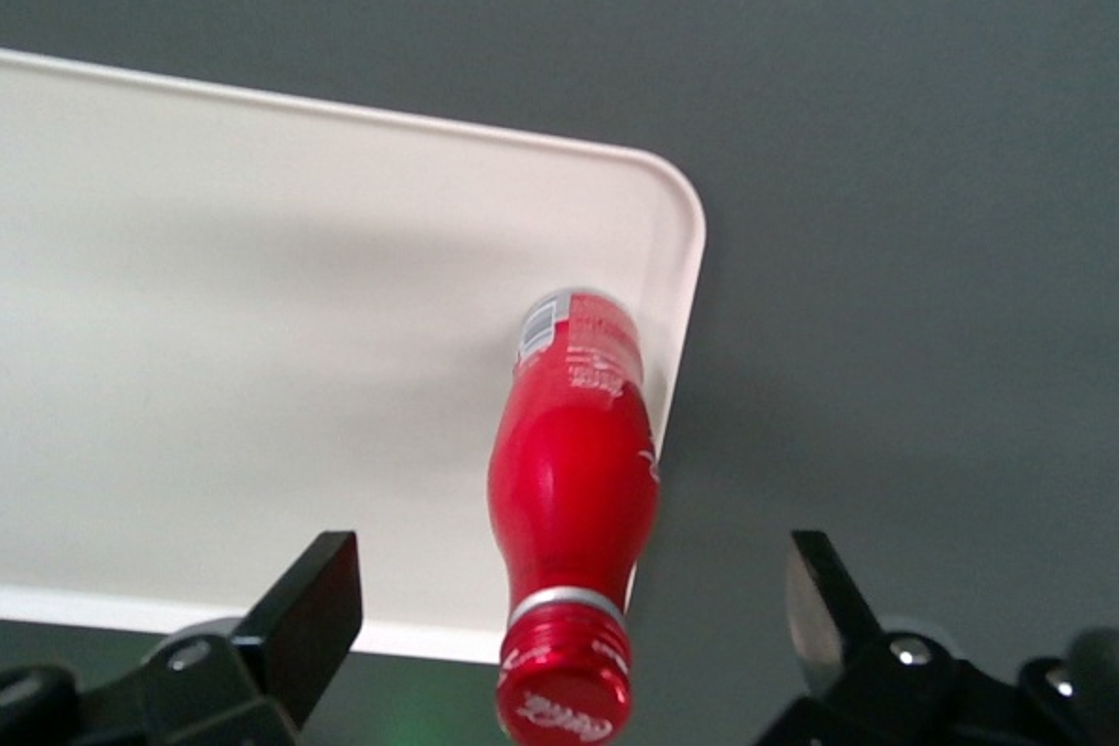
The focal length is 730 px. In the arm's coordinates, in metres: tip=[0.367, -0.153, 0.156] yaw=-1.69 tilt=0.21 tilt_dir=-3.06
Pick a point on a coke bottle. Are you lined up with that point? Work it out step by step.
Coke bottle: at (571, 473)
Spot straight below the gripper: (569, 418)
Gap right in the image ≈ 0.001 m
Gap up in the image ≈ -0.006 m
Image right, in the arm's axes = (cos(yaw), sin(yaw)) = (cos(-1.69), sin(-1.69)) = (-0.119, -0.993)
Image up, in the arm's axes = (-sin(yaw), cos(yaw)) = (0.993, -0.119)
Move = gap right × image right + gap up × image up = 0.001 × (-0.119, -0.993) + (-0.006) × (0.993, -0.119) = (-0.006, 0.000) m
Goal = tip + move = (0.367, -0.153) + (-0.006, 0.000) = (0.361, -0.153) m
Distance to move = √((-0.006)² + 0.000²) = 0.006 m
Lined up (within 0.02 m)? 0.006 < 0.02, so yes
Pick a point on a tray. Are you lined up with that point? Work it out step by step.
Tray: at (227, 219)
Spot straight below the gripper: (569, 418)
Gap right in the image ≈ -0.136 m
Gap up in the image ≈ 0.038 m
Image right, in the arm's axes = (cos(yaw), sin(yaw)) = (cos(-1.69), sin(-1.69)) = (-0.119, -0.993)
Image up, in the arm's axes = (-sin(yaw), cos(yaw)) = (0.993, -0.119)
Move = gap right × image right + gap up × image up = -0.136 × (-0.119, -0.993) + 0.038 × (0.993, -0.119) = (0.054, 0.131) m
Goal = tip + move = (0.367, -0.153) + (0.054, 0.131) = (0.421, -0.022) m
Distance to move = √(0.054² + 0.131²) = 0.142 m
Lined up (within 0.02 m)? 0.142 ≥ 0.02, so no
